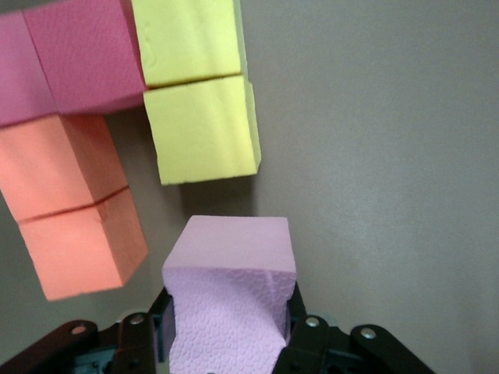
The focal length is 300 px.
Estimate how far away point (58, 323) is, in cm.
29.7
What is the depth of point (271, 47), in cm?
22.5
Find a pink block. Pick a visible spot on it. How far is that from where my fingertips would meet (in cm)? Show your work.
Where the fingertips would meet: at (232, 304), depth ≈ 16.4 cm
Pink block: at (83, 38), depth ≈ 17.5 cm
Forward = object depth − fingertip depth = 17.5 − 16.4 = 1.1 cm
Right of the fingertips ≈ -8.8 cm
Down from the fingertips ≈ -15.1 cm
Distance = √(forward² + right² + down²) = √(1.1² + (-8.8)² + (-15.1)²) = 17.5 cm
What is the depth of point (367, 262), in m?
0.262
